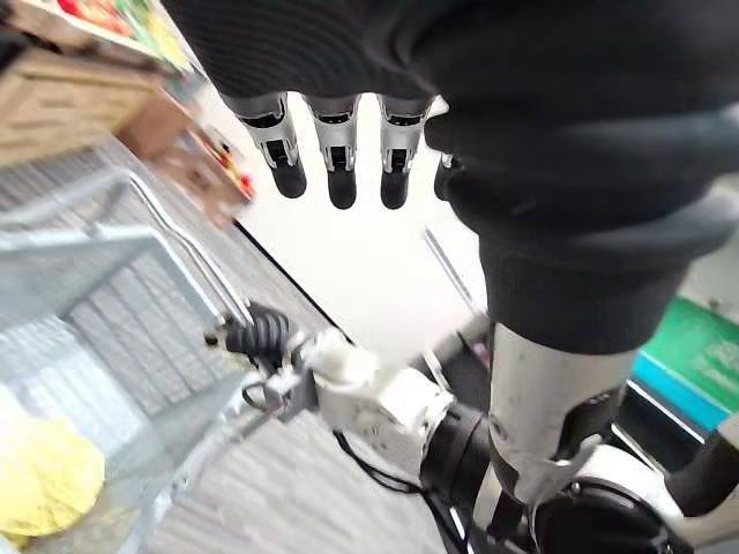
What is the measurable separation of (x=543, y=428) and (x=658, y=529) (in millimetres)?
155

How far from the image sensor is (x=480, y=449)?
0.778 ft

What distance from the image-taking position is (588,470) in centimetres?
20.3

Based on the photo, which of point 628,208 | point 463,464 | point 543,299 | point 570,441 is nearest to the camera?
point 628,208

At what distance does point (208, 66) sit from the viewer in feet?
0.275

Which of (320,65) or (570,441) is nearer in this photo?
(320,65)

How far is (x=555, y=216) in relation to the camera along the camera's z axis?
66 millimetres

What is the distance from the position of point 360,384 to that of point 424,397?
0.052 metres

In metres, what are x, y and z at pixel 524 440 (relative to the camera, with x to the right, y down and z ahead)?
(0.049, 0.051, 0.117)

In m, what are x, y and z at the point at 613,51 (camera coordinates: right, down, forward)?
(0.029, -0.029, 0.043)

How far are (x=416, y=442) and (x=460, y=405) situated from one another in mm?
43

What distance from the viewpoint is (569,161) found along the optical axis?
0.053 meters

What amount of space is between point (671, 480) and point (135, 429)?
0.622 m

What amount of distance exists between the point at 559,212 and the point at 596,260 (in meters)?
0.012

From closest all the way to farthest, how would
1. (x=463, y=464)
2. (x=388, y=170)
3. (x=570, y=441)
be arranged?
(x=570, y=441) → (x=388, y=170) → (x=463, y=464)

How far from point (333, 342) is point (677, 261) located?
0.889 feet

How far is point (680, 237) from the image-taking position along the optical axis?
0.205 feet

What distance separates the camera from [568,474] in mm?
133

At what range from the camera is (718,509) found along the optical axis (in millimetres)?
186

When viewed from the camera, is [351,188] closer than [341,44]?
No

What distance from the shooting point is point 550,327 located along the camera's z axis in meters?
0.085

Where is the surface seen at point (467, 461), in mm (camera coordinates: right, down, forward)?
(60, 117, 237)
